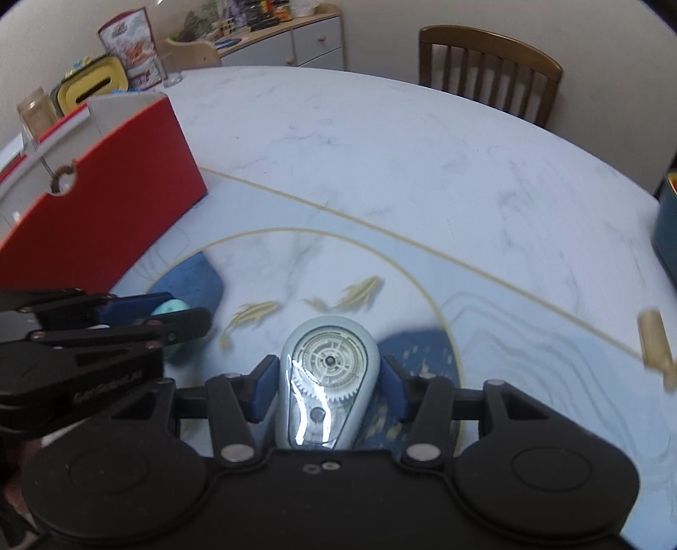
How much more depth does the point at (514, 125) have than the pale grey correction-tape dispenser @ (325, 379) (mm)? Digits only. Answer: 184
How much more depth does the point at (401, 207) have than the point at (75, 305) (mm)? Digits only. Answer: 107
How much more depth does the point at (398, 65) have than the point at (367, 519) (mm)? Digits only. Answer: 859
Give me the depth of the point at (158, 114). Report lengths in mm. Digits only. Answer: 190
